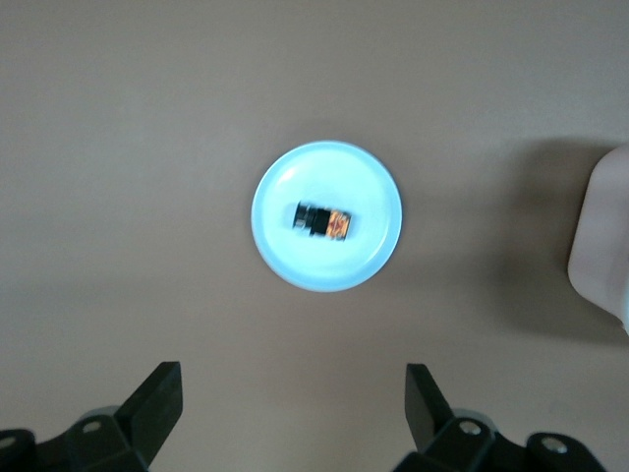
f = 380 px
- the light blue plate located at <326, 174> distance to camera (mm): 471
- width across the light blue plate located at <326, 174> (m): 0.19
